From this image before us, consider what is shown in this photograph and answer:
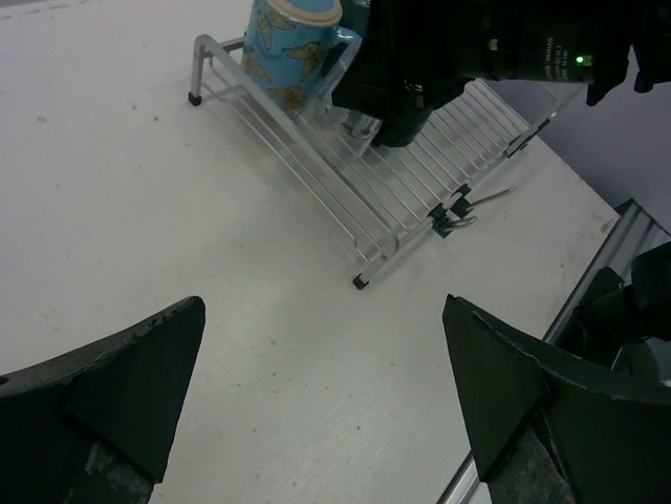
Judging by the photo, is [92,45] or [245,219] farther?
[92,45]

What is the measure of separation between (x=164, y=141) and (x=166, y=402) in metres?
0.403

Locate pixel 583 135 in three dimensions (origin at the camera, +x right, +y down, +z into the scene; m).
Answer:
(0.423, -0.208, 0.708)

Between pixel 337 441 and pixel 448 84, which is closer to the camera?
pixel 448 84

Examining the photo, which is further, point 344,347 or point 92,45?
point 92,45

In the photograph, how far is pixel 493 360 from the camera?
0.338 feet

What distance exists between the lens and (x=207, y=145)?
468mm

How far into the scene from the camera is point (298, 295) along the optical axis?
42.2 cm

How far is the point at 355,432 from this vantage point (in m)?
0.380

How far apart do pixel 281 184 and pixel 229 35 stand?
25.2 cm

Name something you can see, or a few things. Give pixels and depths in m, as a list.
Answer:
- table (158, 210): 0.413 m

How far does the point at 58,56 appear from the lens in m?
0.454

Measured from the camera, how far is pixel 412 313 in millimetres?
460

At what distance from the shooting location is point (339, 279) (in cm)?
44.7

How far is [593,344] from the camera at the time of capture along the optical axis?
1.674 ft

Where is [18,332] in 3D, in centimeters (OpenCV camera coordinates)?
(-26.1, 6.2, 32.6)

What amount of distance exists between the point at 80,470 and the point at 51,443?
0.012 m

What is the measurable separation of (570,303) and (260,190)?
0.432 m
